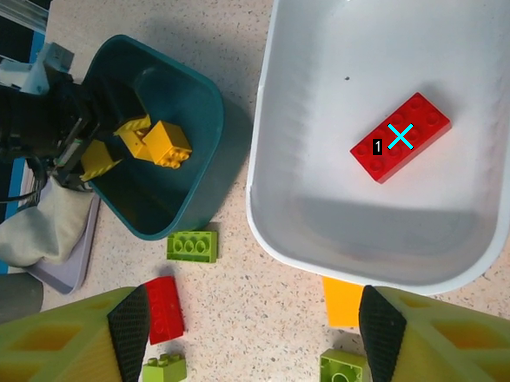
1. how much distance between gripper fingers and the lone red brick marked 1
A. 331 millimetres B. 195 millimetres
B
